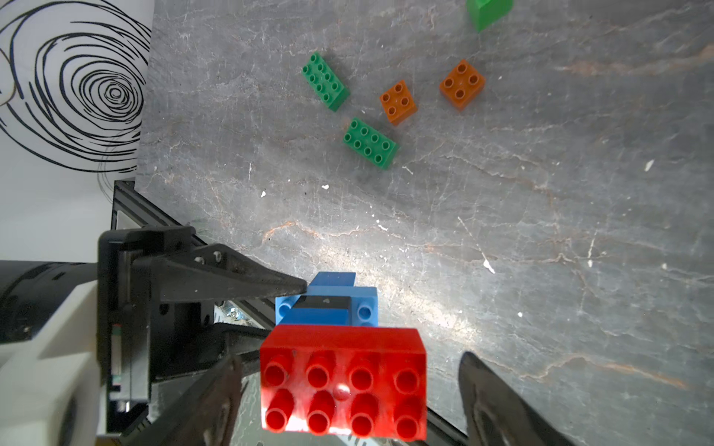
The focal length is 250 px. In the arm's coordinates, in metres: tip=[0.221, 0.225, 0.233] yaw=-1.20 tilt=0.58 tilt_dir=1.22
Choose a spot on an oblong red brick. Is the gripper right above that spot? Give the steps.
Oblong red brick: pixel (343, 381)
Where the gripper would land: (351, 364)
Offset right in the picture ≈ -0.003 m
Offset up in the picture ≈ -0.007 m
Picture right, in the arm's axes = (cos(yaw), sin(yaw)) = (cos(-1.20), sin(-1.20)) = (0.362, -0.932)
Picture up, in the arm's axes = (-sin(yaw), cos(yaw)) = (0.932, 0.362)
Move = offset right · picture right + offset up · picture up = -0.003 · (0.362, -0.932) + (-0.007) · (0.932, 0.362) = (-0.008, 0.000) m
Target = tip + move = (0.221, 0.225) + (-0.008, 0.000) = (0.213, 0.225) m
Length of the move = √((-0.008)² + 0.000²) = 0.008 m
Lined up (within 0.02 m)? 0.008 < 0.02, so yes
